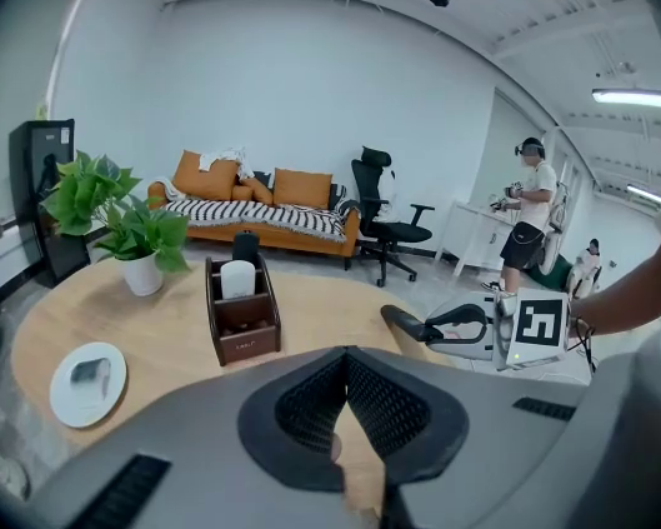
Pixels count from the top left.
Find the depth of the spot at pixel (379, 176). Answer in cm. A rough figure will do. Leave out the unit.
168

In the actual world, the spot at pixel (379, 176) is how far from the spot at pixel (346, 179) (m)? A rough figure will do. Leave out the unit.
0.34

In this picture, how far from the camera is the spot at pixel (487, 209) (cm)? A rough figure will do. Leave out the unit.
193

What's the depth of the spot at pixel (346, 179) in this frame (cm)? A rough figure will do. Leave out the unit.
181

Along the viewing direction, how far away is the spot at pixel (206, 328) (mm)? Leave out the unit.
319

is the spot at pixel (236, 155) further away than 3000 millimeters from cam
no

